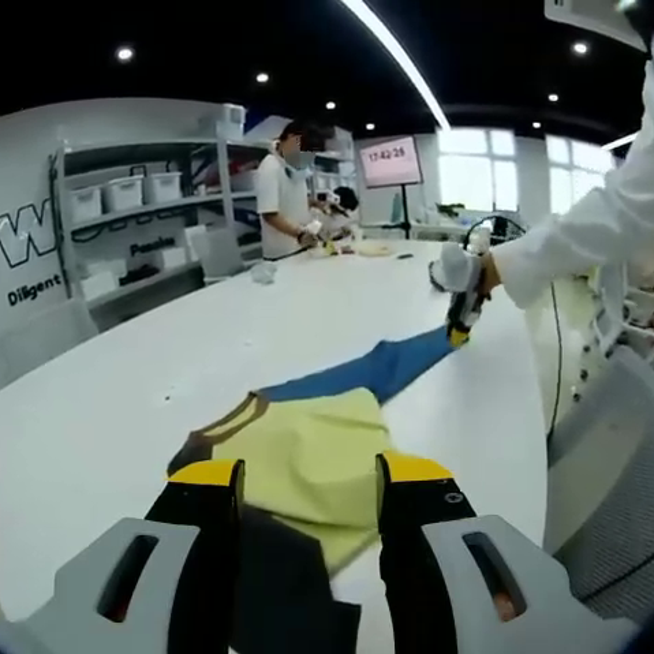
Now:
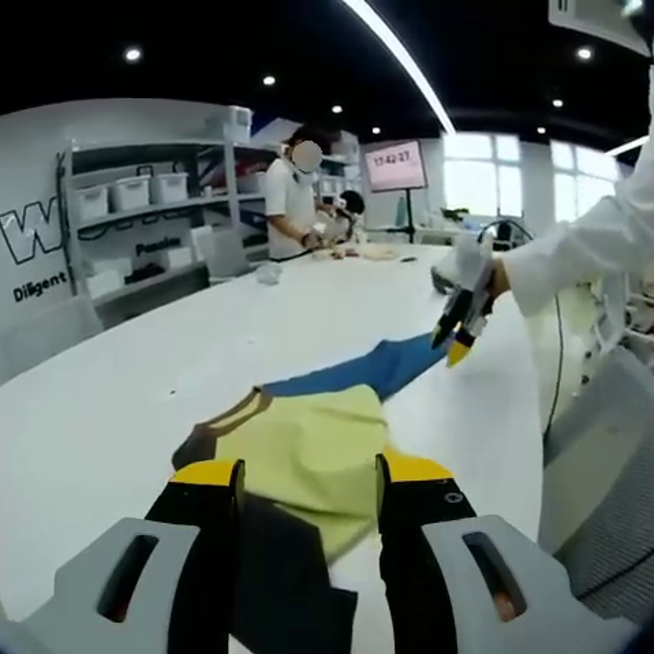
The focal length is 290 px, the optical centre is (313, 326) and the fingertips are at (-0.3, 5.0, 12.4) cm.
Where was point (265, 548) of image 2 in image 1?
[264, 561]
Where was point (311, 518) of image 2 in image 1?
[311, 530]
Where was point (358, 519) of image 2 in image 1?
[358, 531]
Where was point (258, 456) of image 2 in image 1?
[256, 464]
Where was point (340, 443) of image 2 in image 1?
[339, 450]
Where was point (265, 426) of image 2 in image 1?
[262, 434]
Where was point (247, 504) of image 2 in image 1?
[245, 515]
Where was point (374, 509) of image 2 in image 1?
[374, 513]
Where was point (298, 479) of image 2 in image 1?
[296, 490]
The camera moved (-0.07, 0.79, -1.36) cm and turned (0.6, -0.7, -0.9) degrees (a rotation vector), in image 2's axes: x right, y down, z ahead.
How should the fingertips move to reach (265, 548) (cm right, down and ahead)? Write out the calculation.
Same point in image 1: (264, 561)
Lens distortion: too large to triangulate
Depth by eye ≈ 20.3 cm
Right of the camera ≈ -4.3 cm
Down from the camera ≈ 20.0 cm
Offset = (right, down, depth) − fingertips = (-4.3, 20.0, 20.3) − (-0.3, 5.0, 12.4) = (-4.0, 15.0, 7.9) cm
Between the fingers? no
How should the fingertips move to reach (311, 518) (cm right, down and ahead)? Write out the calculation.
Same point in image 1: (311, 530)
Lens distortion: too large to triangulate
Depth by eye ≈ 23.5 cm
Right of the camera ≈ -0.1 cm
Down from the camera ≈ 18.4 cm
Offset = (right, down, depth) − fingertips = (-0.1, 18.4, 23.5) − (-0.3, 5.0, 12.4) = (0.2, 13.4, 11.1) cm
Between the fingers? no
